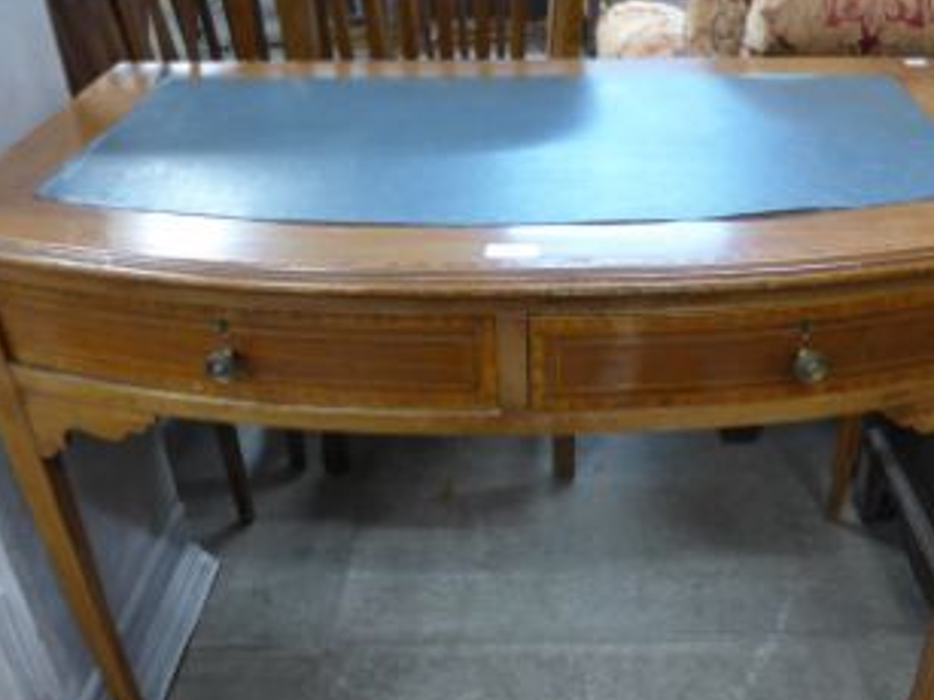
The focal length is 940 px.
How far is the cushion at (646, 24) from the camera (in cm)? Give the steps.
Edge pixels: (596, 28), (686, 28)
Physical span ≈ 19.7 cm
Span in pixels = 686 - 596 = 90 px
Distance from the camera = focal length · physical span / span in pixels = 940 · 19.7 / 90 = 205.8 cm
